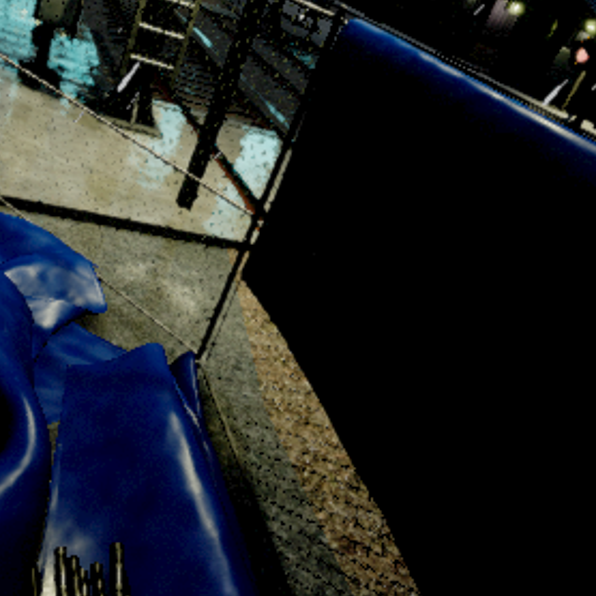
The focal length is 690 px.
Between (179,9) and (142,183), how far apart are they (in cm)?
1940

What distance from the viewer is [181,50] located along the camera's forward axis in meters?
9.99

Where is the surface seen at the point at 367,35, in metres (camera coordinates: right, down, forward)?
(0.42, -1.64, 4.26)

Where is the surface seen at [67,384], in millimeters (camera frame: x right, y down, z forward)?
(-1761, 655, 5086)

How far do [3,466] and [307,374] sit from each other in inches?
71.5

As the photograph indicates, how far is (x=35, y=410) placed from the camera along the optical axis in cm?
396

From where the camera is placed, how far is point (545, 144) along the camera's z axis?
296 cm

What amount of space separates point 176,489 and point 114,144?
667 centimetres

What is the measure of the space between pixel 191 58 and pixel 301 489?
596 inches

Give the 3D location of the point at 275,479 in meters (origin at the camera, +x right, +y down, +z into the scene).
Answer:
(-0.20, 1.37, 5.34)

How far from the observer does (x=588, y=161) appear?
2.79 metres

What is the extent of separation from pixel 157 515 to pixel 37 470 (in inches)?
32.8

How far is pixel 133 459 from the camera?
444 cm

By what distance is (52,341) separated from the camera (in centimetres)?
549

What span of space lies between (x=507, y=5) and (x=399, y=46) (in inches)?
2093

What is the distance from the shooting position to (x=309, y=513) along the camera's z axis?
5192 millimetres

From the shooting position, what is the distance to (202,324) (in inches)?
267

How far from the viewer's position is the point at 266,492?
519 cm
